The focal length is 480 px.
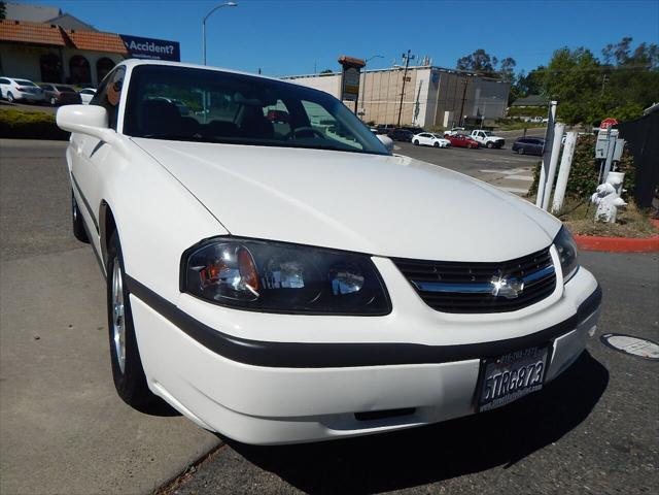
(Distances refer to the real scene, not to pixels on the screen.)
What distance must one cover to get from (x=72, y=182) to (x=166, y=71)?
1694 millimetres

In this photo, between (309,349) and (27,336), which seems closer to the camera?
(309,349)

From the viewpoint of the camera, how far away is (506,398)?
1696 mm

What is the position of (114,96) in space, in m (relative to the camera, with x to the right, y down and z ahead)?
(-1.33, -0.93, 2.98)

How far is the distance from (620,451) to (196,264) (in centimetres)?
199

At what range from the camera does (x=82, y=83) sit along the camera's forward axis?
43.5m

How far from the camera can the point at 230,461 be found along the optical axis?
6.27 ft

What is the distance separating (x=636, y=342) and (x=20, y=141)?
1645 centimetres

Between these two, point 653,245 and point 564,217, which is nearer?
point 653,245

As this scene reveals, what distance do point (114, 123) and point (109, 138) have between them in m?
0.20

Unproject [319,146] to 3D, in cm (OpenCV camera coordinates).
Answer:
(-6, -59, 285)

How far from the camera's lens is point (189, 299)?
1464 millimetres

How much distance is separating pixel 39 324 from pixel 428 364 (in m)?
2.49

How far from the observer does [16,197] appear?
246 inches

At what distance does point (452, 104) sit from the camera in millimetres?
71375

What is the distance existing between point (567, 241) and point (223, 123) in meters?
1.94

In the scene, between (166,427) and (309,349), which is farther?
(166,427)

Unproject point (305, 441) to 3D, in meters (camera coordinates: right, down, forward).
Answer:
(-0.08, 0.61, 1.50)

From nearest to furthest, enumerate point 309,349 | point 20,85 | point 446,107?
point 309,349
point 20,85
point 446,107

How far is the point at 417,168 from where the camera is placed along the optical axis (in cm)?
265

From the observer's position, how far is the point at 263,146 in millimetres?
2600

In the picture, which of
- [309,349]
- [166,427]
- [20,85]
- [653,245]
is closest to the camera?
[309,349]

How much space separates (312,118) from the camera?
3248mm
